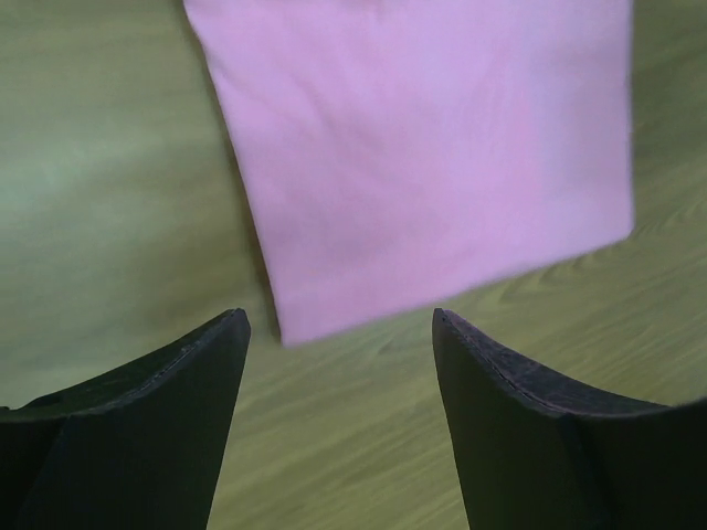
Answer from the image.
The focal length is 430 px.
how far ahead of the gripper tips is the pink cloth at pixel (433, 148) along its axis
[centimetres] Number only.
Answer:
12.8
Is the robot's tool lined up with the pink cloth, allowing 3 cm of error?
Answer:
No.
